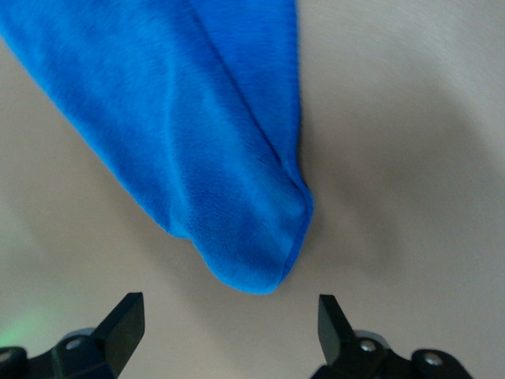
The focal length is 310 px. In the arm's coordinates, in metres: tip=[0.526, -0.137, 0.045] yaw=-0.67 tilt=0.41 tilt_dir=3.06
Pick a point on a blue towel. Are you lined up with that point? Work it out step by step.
Blue towel: pixel (177, 88)
Spot straight below the gripper: (257, 264)
Offset right in the image ≈ -0.049 m
Offset up in the image ≈ 0.108 m
Image right, in the arm's axes = (cos(yaw), sin(yaw)) = (cos(-0.67), sin(-0.67)) = (0.784, -0.621)
Image up, in the arm's axes = (-sin(yaw), cos(yaw)) = (0.621, 0.784)
Move = offset right × image right + offset up × image up = -0.049 × (0.784, -0.621) + 0.108 × (0.621, 0.784) = (0.029, 0.115) m
Goal = tip + move = (0.526, -0.137) + (0.029, 0.115) = (0.555, -0.022) m
Distance to move = √(0.029² + 0.115²) = 0.119 m
Lined up (within 0.02 m)? 0.119 ≥ 0.02, so no
